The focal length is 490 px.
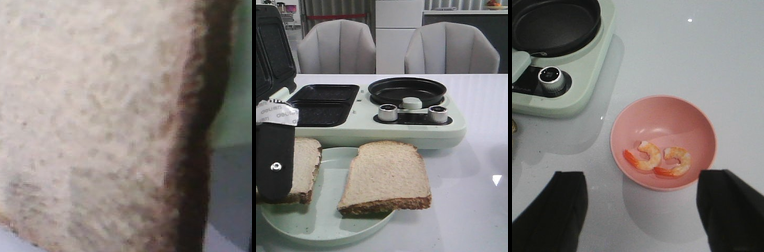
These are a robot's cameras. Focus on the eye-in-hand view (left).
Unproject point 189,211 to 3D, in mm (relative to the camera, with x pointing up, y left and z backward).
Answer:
(-19, -14, -111)

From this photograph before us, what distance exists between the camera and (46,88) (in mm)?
131

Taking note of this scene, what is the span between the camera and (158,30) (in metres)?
0.10

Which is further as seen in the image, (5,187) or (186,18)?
(5,187)

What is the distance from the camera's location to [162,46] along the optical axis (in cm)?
10.4

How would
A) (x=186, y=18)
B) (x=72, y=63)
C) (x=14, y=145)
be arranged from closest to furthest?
(x=186, y=18) < (x=72, y=63) < (x=14, y=145)

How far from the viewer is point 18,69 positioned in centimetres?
13.7

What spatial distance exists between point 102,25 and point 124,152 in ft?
0.10

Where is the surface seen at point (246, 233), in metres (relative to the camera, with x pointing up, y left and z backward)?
(-0.032, -0.036, -0.149)

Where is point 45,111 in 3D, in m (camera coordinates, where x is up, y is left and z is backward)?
(0.004, 0.022, -0.133)

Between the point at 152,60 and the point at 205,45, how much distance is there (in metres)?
0.01

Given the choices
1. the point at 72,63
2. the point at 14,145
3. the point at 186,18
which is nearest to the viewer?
the point at 186,18

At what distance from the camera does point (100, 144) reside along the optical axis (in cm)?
12.1

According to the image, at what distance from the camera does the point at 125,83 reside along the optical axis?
0.11 m

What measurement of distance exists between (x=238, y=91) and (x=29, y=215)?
70 millimetres

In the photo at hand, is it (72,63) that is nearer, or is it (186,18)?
(186,18)

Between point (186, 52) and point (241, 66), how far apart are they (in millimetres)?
34

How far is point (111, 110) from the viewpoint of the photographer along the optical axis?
0.12 metres

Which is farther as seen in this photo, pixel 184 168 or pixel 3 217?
pixel 3 217

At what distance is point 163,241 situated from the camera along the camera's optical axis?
4.46 inches

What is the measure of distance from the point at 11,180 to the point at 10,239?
104 millimetres

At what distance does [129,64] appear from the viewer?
11.1 centimetres
